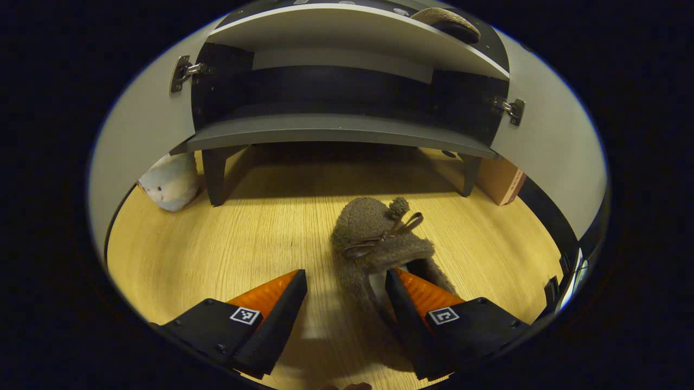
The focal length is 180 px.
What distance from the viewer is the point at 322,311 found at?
0.460 ft

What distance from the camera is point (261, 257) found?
0.18 metres

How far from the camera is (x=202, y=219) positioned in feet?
0.68

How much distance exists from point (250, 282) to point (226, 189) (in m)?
0.20

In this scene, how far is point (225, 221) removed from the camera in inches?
8.36

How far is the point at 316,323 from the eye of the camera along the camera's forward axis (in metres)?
0.13

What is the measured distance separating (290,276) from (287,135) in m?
0.17

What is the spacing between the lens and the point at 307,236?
213 millimetres

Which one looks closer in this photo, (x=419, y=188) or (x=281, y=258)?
(x=281, y=258)

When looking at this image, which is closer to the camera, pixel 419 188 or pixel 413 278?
pixel 413 278

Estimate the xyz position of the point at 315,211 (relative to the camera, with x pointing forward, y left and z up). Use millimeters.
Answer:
(249, 44, -23)

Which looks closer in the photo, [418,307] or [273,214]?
[418,307]

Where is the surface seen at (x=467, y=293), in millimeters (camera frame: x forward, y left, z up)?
(155, -163, -145)

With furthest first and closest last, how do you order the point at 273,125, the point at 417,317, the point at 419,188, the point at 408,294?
the point at 419,188, the point at 273,125, the point at 408,294, the point at 417,317

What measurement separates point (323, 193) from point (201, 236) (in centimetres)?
21.2

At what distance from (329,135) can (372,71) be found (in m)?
0.33

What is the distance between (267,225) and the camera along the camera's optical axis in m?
0.22

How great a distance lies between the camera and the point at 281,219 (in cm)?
23.1

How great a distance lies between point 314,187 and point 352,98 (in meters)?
0.31

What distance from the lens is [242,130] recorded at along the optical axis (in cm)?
16.9

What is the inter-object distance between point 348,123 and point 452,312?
0.24 metres

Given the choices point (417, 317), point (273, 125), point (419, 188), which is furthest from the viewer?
point (419, 188)

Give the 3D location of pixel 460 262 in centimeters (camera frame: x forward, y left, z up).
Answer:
(19.6, -16.7, -10.7)
